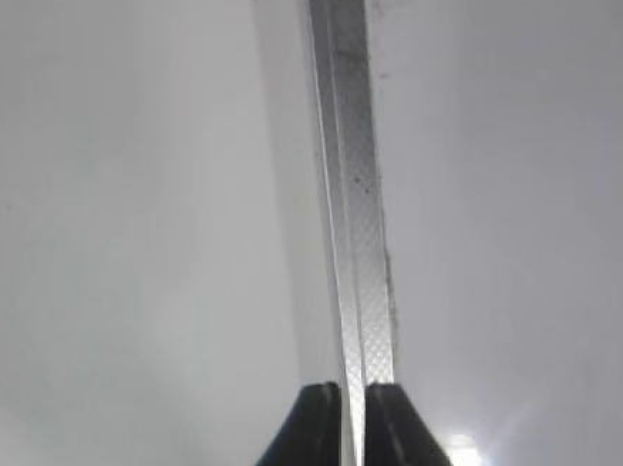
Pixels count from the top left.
What's the distance to the spot at (497,127) from the camera position (m)? Roughly is fine. Format: JSON
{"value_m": 0.22}

How much distance separates the camera from the spot at (4,361) (m)? Roughly is fine. Format: JSON
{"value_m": 0.25}

Give me the range from the camera to the spot at (487,283). Answer in m. Roughly is fine. Format: JSON
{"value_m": 0.23}

